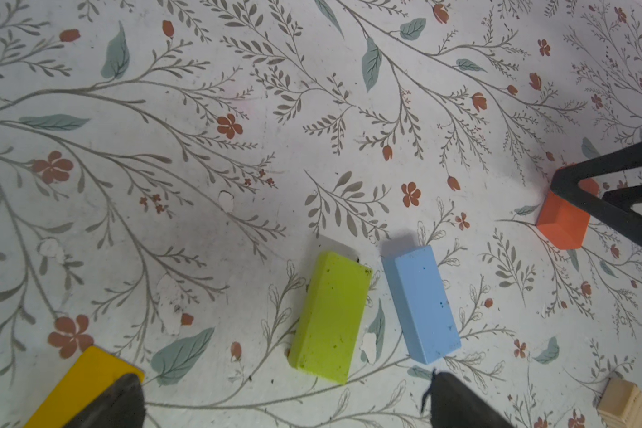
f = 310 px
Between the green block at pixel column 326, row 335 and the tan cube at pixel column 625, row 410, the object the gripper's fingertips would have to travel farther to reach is the tan cube.
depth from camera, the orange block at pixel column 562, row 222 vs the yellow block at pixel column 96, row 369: farther
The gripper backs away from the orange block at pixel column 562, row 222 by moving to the left.
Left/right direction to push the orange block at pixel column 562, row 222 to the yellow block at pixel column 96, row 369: left.
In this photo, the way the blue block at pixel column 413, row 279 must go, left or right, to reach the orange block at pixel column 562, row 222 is right.
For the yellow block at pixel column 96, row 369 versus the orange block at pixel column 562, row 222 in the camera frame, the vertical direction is down.
